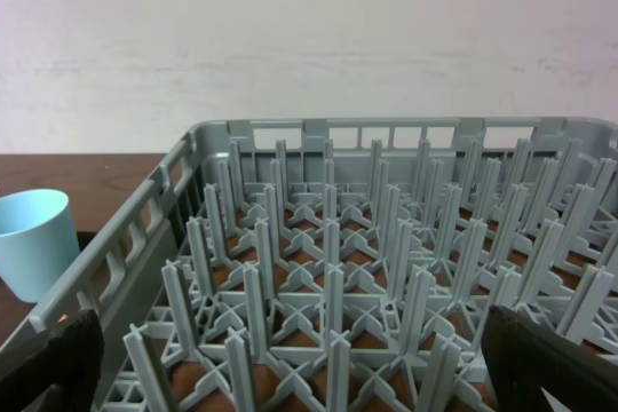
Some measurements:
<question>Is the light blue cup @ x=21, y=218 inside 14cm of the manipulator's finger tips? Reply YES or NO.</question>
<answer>NO</answer>
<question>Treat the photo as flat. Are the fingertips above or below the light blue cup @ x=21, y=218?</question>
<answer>below</answer>
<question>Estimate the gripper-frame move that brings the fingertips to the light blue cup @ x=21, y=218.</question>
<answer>25.2cm left / 8.1cm down / 22.8cm forward</answer>
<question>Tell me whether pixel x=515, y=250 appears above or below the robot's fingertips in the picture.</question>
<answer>above</answer>
